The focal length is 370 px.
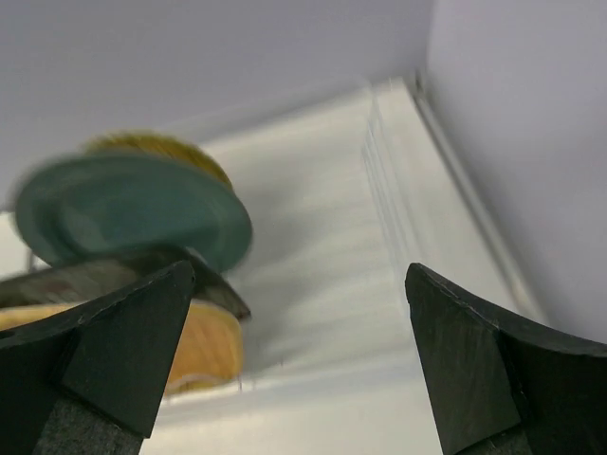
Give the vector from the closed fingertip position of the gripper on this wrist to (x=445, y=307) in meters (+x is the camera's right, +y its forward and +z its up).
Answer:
(0.044, -0.043, -0.005)

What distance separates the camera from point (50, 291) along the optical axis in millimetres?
295

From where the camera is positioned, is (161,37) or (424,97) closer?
(161,37)

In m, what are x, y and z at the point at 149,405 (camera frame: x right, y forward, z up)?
(-0.049, 0.112, -0.055)

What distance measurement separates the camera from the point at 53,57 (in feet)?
1.221

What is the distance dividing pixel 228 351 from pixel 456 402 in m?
0.272

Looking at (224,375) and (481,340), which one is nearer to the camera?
(481,340)

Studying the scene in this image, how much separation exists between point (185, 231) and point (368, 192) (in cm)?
25.3

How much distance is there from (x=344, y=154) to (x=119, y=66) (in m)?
0.301

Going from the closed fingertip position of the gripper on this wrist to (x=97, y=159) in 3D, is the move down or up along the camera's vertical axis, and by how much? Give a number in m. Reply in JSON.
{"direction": "up", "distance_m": 0.071}

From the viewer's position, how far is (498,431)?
7.6 cm

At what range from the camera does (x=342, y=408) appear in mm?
405

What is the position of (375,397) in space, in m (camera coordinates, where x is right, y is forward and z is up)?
(0.070, 0.405, -0.188)

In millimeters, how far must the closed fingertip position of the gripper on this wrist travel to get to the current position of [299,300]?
320

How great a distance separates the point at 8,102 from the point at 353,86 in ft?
1.326

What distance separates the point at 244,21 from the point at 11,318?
1.098 ft

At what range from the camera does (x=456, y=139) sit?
0.534 m

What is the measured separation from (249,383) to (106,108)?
366 millimetres

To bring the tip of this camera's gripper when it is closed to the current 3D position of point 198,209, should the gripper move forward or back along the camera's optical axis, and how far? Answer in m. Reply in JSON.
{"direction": "forward", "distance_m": 0.200}

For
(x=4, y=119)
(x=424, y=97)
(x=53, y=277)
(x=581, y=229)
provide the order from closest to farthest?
(x=53, y=277)
(x=581, y=229)
(x=4, y=119)
(x=424, y=97)

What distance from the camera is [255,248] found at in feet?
1.630

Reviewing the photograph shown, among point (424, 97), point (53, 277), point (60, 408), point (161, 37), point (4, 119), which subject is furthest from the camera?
point (424, 97)

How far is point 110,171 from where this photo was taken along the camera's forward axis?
0.302 metres

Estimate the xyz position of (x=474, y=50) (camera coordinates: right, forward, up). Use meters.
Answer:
(0.190, 0.429, 0.203)

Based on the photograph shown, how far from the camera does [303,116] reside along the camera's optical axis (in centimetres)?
52.8

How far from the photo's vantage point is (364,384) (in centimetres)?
41.2

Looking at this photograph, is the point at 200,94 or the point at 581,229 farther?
the point at 200,94
